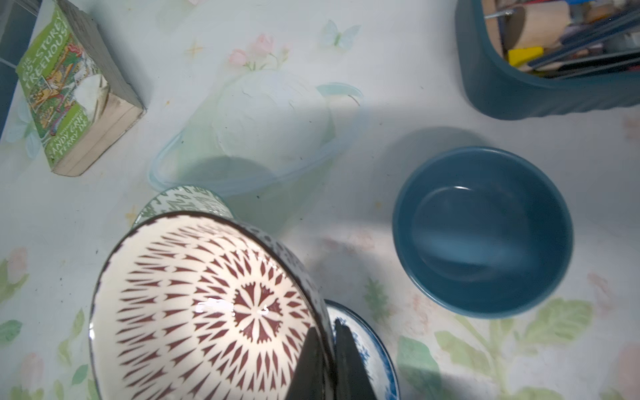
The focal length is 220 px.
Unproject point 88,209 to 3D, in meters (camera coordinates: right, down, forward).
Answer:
(-0.315, 0.006, 0.303)

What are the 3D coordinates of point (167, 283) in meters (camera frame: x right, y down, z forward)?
(-0.085, 0.040, 0.124)

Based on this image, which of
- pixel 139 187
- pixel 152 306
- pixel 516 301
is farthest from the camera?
pixel 139 187

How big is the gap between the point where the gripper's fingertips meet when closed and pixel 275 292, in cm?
4.6

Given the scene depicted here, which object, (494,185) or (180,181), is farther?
(180,181)

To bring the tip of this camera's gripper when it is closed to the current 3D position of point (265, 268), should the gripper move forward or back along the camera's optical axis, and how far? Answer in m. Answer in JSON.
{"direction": "forward", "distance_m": 0.034}

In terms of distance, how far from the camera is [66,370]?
26.9 cm

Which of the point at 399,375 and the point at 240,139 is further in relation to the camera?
the point at 240,139

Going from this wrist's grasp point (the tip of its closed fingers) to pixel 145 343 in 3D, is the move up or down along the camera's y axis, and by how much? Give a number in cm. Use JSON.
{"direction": "down", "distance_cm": 1.8}

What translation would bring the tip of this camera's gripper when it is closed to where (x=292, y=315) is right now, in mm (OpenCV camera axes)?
(-17, 8, 32)

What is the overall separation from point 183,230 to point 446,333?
0.22 metres

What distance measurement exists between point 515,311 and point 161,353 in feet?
0.72

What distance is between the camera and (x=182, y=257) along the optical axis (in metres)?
0.12

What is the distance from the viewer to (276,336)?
0.422 ft

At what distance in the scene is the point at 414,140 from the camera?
8.93 inches

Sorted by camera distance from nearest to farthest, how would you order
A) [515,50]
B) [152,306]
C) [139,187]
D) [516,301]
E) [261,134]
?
[152,306] → [516,301] → [515,50] → [261,134] → [139,187]

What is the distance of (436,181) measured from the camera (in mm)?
201

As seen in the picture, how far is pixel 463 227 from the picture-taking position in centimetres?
20.1

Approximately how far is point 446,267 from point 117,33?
0.54 m

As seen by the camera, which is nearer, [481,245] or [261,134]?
[481,245]

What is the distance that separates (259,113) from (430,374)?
11.93 inches

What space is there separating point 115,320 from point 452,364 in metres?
0.24

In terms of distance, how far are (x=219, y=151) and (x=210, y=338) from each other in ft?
0.67

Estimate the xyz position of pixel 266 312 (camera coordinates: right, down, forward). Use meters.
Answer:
(-0.033, 0.059, 0.133)

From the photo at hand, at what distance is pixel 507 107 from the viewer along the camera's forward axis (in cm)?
19.2

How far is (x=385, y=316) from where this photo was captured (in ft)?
0.68

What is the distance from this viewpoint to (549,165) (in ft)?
0.65
